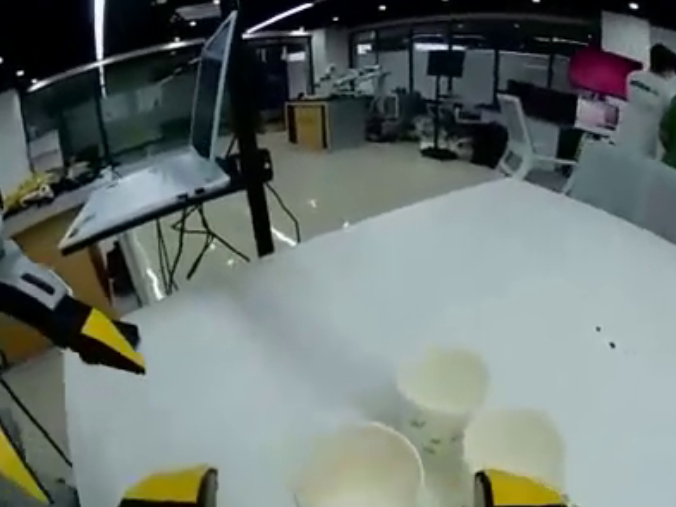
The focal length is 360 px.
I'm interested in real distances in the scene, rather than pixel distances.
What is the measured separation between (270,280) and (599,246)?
0.65 m

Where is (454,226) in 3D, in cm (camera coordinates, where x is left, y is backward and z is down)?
(-23.3, -69.6, -5.9)

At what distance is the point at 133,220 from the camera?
44.3cm

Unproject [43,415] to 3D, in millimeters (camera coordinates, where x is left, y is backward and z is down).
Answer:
(1305, -1068, 650)

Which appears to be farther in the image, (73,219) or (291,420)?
(73,219)

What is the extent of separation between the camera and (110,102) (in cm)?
425.8

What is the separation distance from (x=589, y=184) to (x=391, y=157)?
364.9 centimetres

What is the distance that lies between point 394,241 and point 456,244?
11.2cm

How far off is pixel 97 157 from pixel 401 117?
4.61m

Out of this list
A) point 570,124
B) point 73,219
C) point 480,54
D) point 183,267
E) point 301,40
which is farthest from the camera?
point 301,40

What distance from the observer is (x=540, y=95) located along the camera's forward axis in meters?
3.58

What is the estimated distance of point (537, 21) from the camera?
12.479ft

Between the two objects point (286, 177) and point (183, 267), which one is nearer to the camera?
point (183, 267)

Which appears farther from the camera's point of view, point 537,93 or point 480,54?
point 480,54

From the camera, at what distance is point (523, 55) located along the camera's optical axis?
13.728 ft

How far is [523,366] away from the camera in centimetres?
35.2

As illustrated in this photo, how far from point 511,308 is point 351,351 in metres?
0.23

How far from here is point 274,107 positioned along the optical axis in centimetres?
543.9

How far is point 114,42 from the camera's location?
3884mm

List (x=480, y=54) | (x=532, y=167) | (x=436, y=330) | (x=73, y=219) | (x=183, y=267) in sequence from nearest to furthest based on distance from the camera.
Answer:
(x=436, y=330)
(x=73, y=219)
(x=532, y=167)
(x=183, y=267)
(x=480, y=54)

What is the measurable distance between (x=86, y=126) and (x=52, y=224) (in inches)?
164.67

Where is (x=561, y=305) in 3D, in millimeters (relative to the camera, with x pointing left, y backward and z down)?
(-325, -449, 66)

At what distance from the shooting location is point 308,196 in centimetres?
311.2
